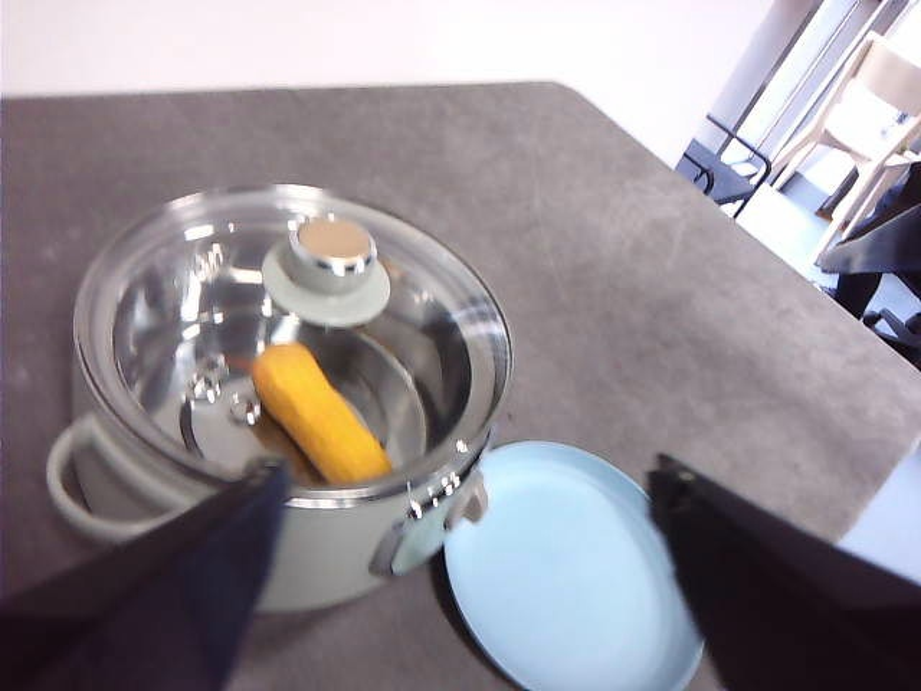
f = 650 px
Question: Forward gap along the gripper's axis between gripper tips and the lid at <405, 330>?
Answer: 33.3 centimetres

Question: If I wanted my jaws lined up with the lid at <405, 330>, how far would I slide sideways?
Answer: left 4.8 centimetres

